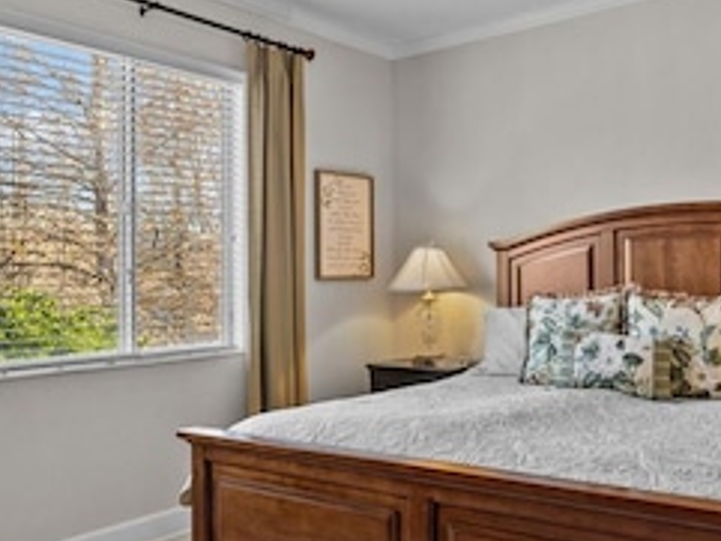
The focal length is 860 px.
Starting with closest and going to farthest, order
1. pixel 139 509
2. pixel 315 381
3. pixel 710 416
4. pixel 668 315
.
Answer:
pixel 710 416 < pixel 668 315 < pixel 139 509 < pixel 315 381

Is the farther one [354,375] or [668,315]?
[354,375]

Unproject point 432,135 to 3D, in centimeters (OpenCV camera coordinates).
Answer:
(46, -83, 528)

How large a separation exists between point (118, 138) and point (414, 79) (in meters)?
2.09

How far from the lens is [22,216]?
3631mm

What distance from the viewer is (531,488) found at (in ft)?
7.11

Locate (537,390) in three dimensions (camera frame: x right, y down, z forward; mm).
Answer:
(738, 496, 3480)

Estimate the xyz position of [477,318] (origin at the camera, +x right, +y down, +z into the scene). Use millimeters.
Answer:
(706, 286, 5031)

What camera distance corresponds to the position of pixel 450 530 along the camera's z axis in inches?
93.6

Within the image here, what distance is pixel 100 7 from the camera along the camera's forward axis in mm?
3865

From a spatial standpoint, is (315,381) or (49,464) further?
(315,381)

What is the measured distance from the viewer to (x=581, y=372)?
345 centimetres

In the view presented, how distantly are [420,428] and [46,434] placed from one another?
1799 millimetres

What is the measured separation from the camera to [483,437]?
2.53 m

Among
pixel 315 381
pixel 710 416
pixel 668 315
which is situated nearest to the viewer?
pixel 710 416

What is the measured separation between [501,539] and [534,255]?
8.47 feet

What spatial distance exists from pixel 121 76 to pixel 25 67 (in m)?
0.45

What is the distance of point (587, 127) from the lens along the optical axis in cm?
460

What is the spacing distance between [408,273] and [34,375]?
6.81 feet

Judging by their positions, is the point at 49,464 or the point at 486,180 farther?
the point at 486,180

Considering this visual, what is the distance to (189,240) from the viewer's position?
4.30m

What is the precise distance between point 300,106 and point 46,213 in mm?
1516

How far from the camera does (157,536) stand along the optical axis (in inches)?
159
